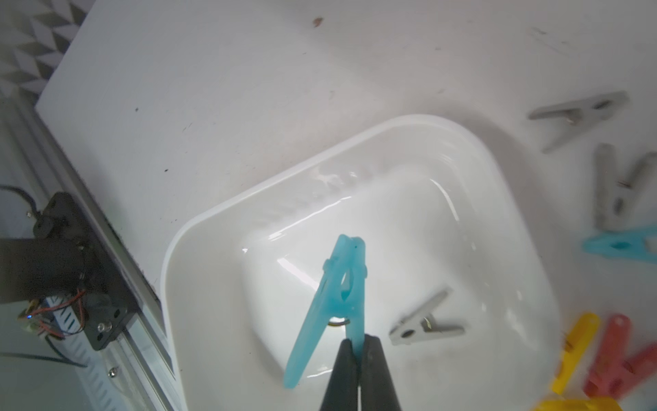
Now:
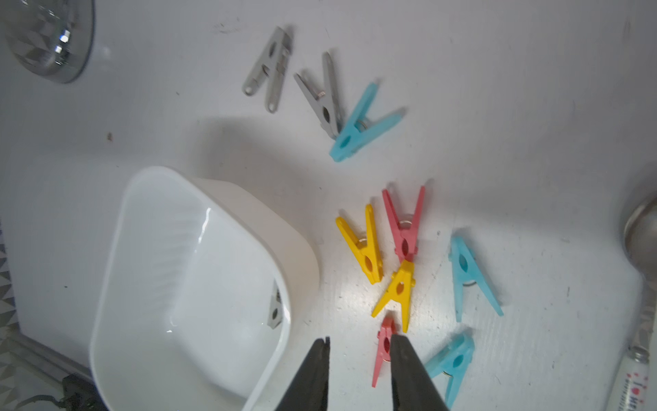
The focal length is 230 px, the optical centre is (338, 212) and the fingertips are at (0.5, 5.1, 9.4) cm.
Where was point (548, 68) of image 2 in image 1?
out of view
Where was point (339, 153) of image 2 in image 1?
[603, 249]
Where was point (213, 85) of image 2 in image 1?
[490, 76]
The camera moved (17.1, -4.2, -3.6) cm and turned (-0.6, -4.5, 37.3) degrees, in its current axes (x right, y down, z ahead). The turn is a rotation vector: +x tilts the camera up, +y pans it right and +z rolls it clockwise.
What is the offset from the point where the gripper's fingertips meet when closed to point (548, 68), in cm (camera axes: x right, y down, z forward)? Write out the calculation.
Same point in image 1: out of view, so can't triangulate
Estimated depth ≈ 13.5 cm
Right of the camera ≈ 12.3 cm
Down from the camera ≈ -7.9 cm
Offset = (right, down, depth) - fingertips = (12.3, -7.9, 13.5) - (0.5, 5.1, 9.4) = (11.8, -13.0, 4.1) cm
Between the fingers? no
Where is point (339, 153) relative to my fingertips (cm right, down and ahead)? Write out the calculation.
Same point in image 1: (603, 249)
Lens distortion: small
With the camera's turn undone = (603, 249) rotated by (0.6, 4.5, -37.3) degrees = (612, 59)
Shift in x = 612 - 339 = 273 px
Pixels from centre = 612 - 338 = 274 px
Depth = (focal length × move right - pixels from centre × move ahead) / shift = (230 × 17.1 - 274 × (-3.6)) / 273 = (3933 - (-986.4)) / 273 = 4919.4 / 273 = 18.0 cm
Right of the camera ≈ 0.1 cm
Down from the camera ≈ -4.3 cm
Offset = (right, down, depth) - fingertips = (0.1, -4.3, 18.0) - (0.5, 5.1, 9.4) = (-0.4, -9.4, 8.6) cm
Between the fingers? no
